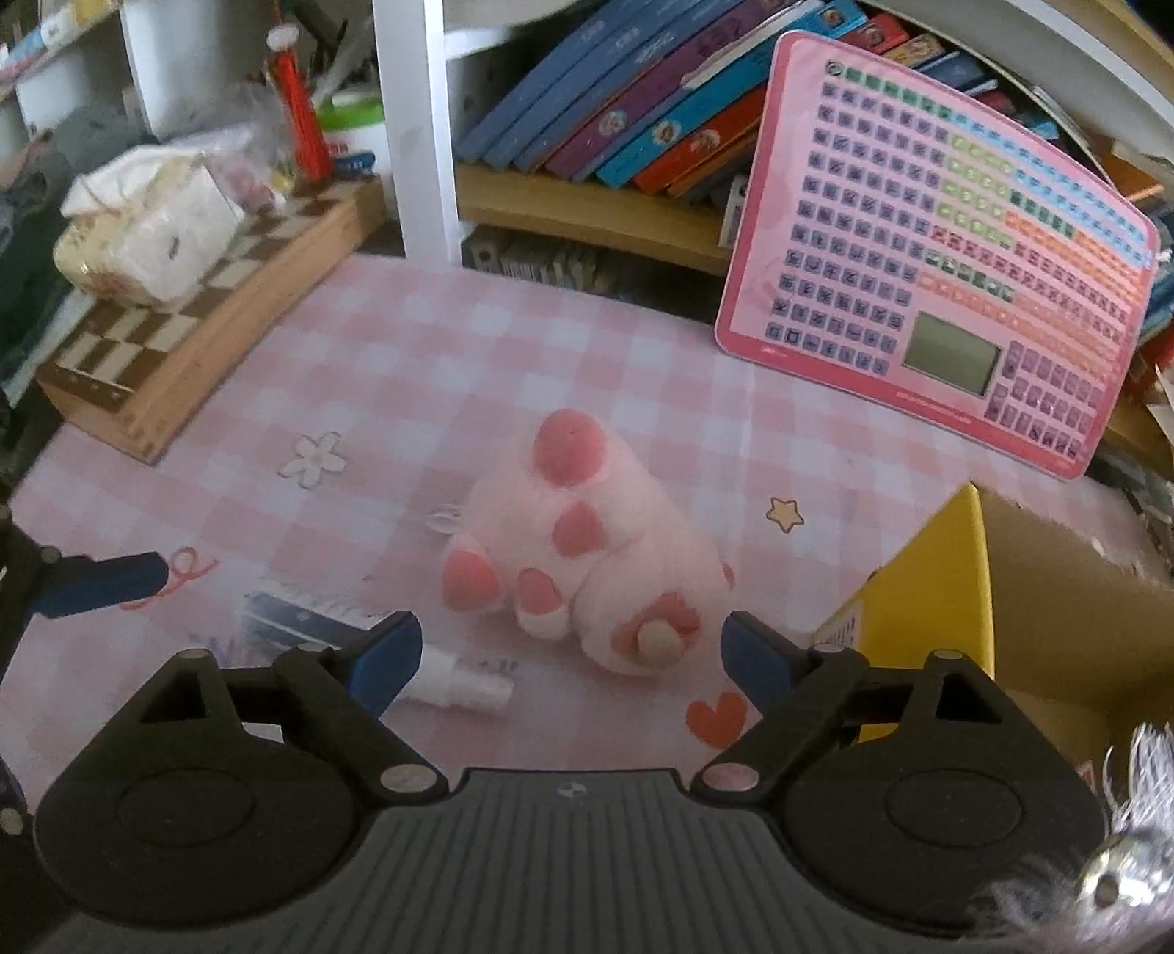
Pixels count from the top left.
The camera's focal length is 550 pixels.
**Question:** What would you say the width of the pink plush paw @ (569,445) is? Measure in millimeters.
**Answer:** 23

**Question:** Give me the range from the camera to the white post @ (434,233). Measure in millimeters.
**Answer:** 359

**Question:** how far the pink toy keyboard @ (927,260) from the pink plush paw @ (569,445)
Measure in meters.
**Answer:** 0.263

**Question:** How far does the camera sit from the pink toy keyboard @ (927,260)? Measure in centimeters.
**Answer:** 25.7

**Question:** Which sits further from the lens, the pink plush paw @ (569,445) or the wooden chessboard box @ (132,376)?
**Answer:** wooden chessboard box

